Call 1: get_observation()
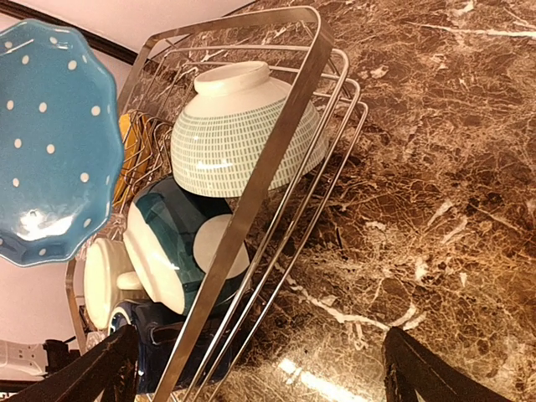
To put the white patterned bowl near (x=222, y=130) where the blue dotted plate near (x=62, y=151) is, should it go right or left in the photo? Left.
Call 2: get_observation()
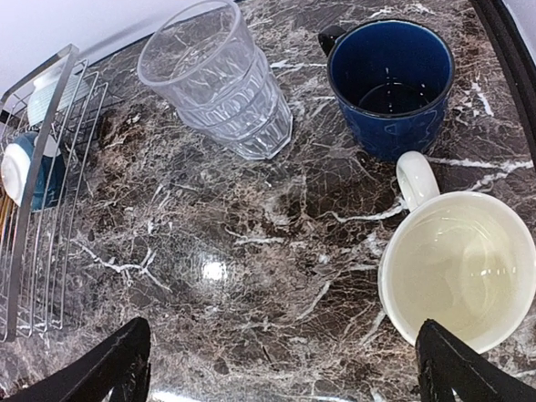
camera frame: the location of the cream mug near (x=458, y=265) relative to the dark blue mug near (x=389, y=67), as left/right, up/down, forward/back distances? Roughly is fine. Right 44 mm, down 161 mm, back 33 mm.
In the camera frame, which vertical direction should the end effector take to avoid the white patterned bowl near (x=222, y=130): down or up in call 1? Down.
